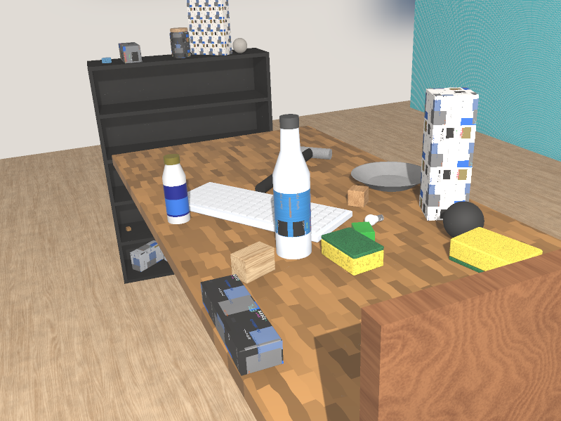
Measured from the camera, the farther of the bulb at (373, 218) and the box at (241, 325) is the bulb.
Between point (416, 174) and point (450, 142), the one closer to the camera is point (450, 142).
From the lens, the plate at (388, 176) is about 125.6 cm away.
